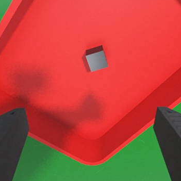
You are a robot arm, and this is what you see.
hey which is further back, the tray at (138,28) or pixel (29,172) The farther one is pixel (29,172).
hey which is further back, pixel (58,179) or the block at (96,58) The farther one is pixel (58,179).
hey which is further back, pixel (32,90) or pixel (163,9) The farther one is pixel (32,90).
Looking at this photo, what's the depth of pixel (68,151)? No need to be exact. The depth is 27 centimeters.
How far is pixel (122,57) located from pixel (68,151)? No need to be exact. They're about 16 centimeters apart.
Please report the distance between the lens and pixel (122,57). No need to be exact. Close to 24 centimeters.
